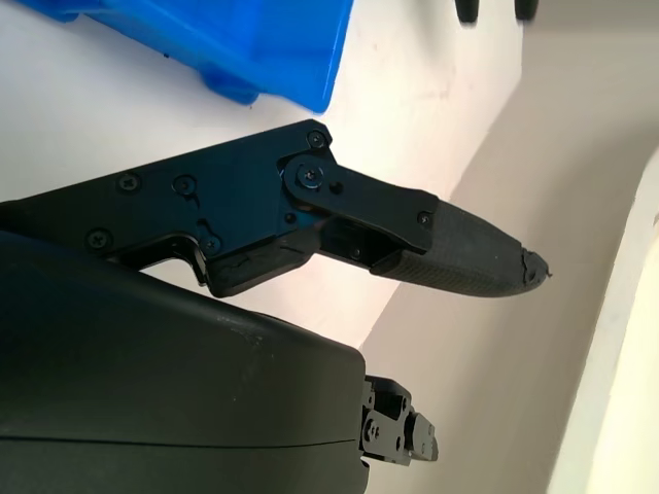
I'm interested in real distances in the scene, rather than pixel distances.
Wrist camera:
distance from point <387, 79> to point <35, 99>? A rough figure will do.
around 31 cm
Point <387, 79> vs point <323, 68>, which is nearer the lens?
point <323, 68>
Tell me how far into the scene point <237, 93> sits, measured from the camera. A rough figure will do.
around 27 cm
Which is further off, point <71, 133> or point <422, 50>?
point <422, 50>
